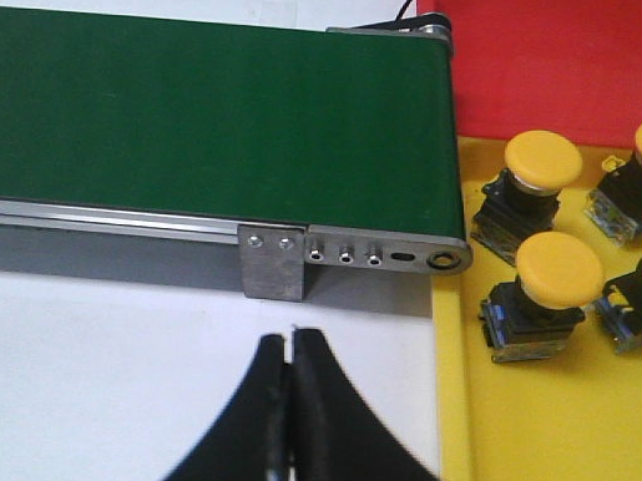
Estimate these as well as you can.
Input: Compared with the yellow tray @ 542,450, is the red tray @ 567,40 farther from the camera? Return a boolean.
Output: True
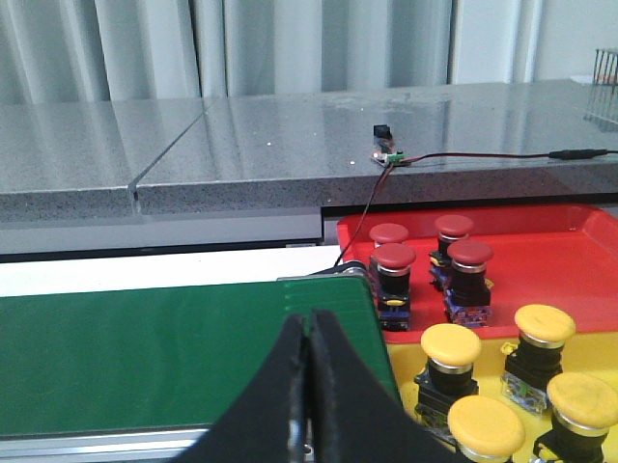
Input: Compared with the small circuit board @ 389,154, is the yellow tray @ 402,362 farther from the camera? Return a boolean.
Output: False
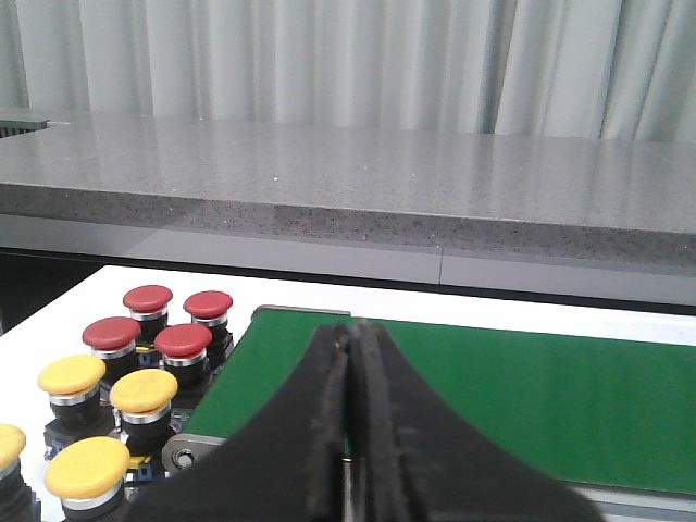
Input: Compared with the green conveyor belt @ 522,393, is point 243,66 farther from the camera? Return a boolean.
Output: True
